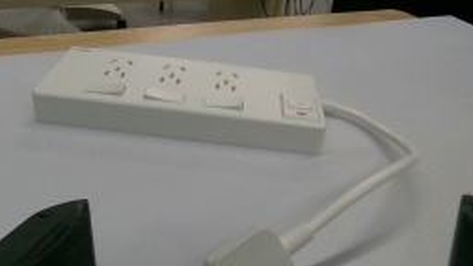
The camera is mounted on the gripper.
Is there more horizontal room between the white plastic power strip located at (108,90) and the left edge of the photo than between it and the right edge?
No
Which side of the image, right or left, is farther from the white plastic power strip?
Right
